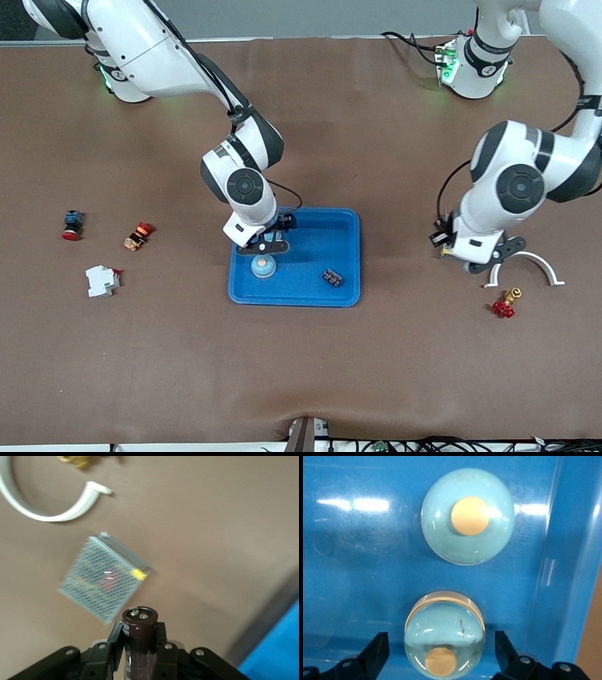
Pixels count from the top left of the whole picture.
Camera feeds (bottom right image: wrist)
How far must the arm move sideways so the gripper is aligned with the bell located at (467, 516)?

Right: 0.017 meters

